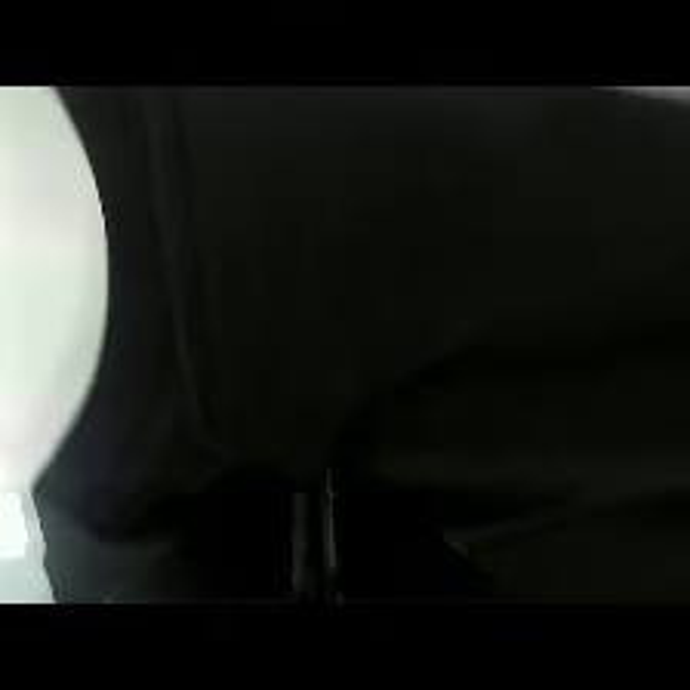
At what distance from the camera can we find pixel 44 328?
0.704 ft

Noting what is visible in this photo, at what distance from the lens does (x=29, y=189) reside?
0.642 feet

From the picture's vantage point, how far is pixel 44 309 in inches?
8.34

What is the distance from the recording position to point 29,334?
8.46 inches

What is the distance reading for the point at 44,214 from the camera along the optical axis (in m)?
0.20

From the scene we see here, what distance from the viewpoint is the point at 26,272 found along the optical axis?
206 mm
